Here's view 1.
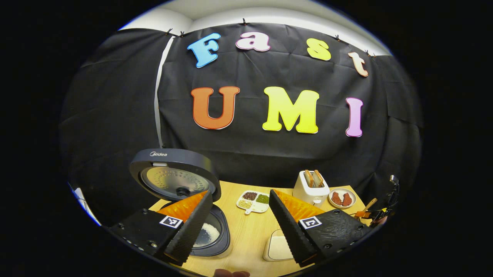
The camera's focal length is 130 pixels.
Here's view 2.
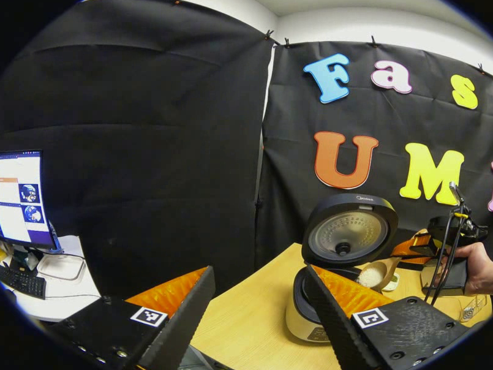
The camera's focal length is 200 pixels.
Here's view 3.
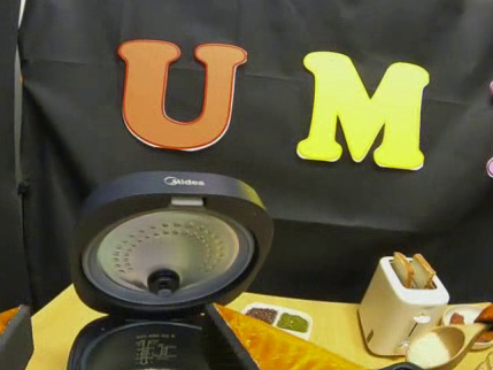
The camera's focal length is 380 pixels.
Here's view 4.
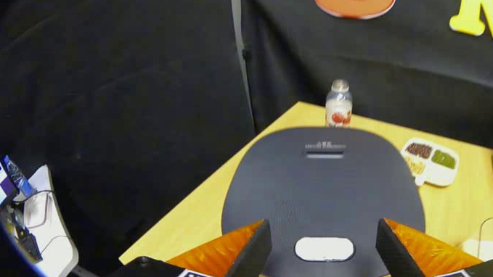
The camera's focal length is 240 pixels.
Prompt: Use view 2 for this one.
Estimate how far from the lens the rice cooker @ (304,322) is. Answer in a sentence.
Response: Measured from the camera, the rice cooker @ (304,322) is 283 mm away.

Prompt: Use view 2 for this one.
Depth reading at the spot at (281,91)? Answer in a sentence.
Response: The camera sees the spot at (281,91) at a depth of 967 mm.

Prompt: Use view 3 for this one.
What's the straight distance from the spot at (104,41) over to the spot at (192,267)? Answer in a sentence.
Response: The actual distance between the spot at (104,41) and the spot at (192,267) is close to 716 mm.

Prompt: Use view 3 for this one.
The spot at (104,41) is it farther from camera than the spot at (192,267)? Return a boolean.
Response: True

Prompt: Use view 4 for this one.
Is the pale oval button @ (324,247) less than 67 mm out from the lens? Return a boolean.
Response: False

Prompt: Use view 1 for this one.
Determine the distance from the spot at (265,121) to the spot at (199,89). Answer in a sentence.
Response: The vector from the spot at (265,121) to the spot at (199,89) has a length of 485 mm.

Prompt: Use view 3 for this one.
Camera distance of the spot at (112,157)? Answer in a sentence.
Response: As far as I can tell, the spot at (112,157) is 877 mm from the camera.

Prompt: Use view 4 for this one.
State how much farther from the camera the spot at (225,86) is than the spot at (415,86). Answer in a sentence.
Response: The difference in camera distance, the spot at (225,86) minus the spot at (415,86), is 365 mm.

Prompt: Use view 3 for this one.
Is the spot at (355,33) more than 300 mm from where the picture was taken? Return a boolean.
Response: True

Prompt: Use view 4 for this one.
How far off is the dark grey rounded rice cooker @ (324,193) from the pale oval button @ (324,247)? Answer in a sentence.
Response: The Euclidean distance from the pale oval button @ (324,247) to the dark grey rounded rice cooker @ (324,193) measures 66 mm.

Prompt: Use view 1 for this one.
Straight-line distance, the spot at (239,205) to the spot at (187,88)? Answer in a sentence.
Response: A string stretched from the spot at (239,205) to the spot at (187,88) would measure 848 mm.

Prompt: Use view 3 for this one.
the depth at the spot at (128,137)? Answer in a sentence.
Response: The spot at (128,137) sits 872 mm from the camera.

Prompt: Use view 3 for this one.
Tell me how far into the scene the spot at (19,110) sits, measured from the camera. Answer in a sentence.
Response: The image puts the spot at (19,110) at a depth of 822 mm.

